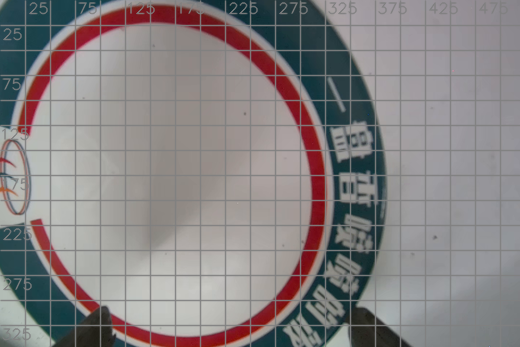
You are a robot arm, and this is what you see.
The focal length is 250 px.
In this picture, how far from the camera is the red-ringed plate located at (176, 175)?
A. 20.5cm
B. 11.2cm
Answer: B
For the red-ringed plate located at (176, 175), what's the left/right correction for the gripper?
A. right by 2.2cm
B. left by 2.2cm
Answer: B
